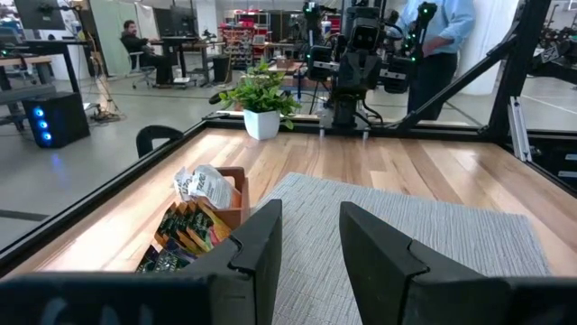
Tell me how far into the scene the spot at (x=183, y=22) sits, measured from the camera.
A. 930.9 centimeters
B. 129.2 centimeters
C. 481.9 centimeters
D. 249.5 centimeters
C
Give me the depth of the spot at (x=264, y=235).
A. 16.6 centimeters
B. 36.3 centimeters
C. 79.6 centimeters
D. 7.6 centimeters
D
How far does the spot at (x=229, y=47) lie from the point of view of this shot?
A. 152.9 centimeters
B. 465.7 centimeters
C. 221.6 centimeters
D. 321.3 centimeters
B
